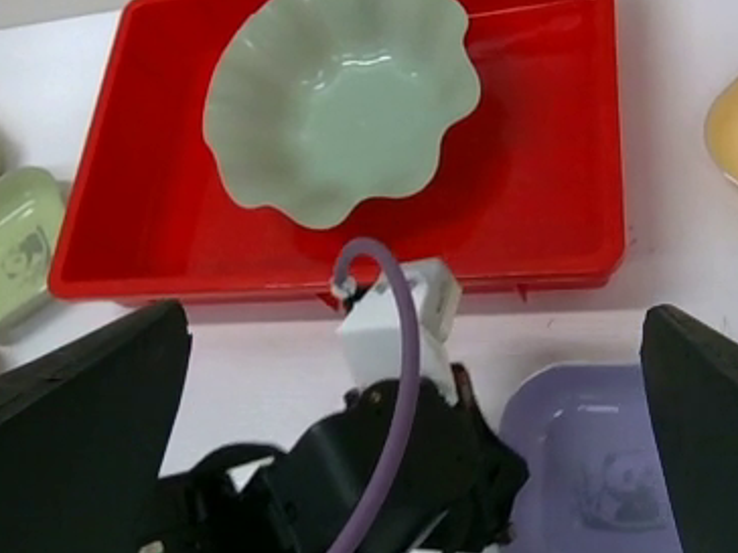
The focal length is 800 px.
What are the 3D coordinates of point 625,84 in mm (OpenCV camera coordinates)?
(200, -150, 598)

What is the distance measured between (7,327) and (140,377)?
66.5 centimetres

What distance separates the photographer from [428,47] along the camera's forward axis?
0.61m

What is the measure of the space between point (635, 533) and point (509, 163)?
0.919 feet

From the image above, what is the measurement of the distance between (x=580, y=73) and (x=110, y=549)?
0.57m

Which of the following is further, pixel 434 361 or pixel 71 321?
pixel 71 321

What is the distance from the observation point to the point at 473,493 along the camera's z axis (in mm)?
414

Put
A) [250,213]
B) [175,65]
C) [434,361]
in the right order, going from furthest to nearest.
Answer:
[175,65], [250,213], [434,361]

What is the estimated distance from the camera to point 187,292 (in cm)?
58.3

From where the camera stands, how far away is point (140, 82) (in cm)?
71.8

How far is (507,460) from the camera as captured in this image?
1.526ft

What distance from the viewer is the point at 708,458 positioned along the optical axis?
0.360ft

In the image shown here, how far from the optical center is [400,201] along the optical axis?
0.63m

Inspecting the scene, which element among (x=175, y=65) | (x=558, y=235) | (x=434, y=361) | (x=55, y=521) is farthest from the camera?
(x=175, y=65)

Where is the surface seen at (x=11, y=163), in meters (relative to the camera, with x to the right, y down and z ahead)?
(-0.357, -0.115, 0.821)

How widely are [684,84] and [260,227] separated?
35.9cm

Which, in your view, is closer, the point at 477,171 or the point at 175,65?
the point at 477,171

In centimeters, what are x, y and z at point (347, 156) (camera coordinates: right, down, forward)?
(-1.6, -9.5, 62.8)

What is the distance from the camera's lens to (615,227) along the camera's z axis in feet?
1.57

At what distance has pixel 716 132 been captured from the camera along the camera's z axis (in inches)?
20.95

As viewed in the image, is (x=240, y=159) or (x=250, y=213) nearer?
(x=240, y=159)

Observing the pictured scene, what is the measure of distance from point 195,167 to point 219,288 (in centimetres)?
19.3

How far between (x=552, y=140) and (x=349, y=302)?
25.9 centimetres
